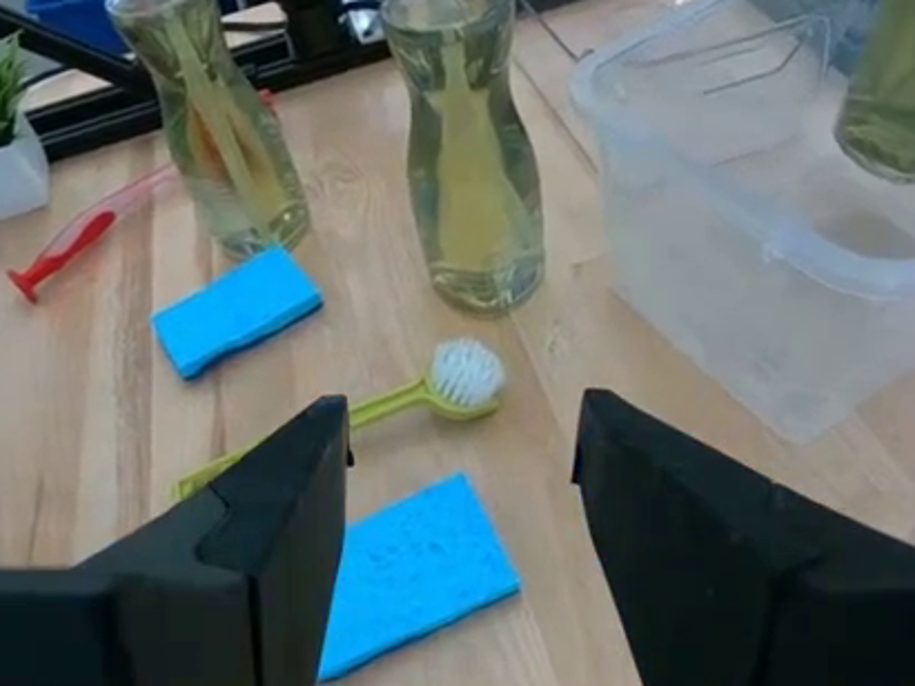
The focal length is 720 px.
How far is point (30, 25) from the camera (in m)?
0.585
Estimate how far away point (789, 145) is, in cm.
46.4
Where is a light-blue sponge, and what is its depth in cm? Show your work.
Position in the image: (424, 569)
Opposite edges: (366, 519), (422, 636)
Apparent size = √((422 − 366)² + (636 − 519)²) = 130 px
Actual size ≈ 6.1 cm
Distance from the camera = focal length × actual size ÷ apparent size = 720 × 6.1 ÷ 130 = 33.8 cm
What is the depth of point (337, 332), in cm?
46.6
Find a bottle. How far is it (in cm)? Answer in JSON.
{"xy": [450, 7], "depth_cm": 31.4}
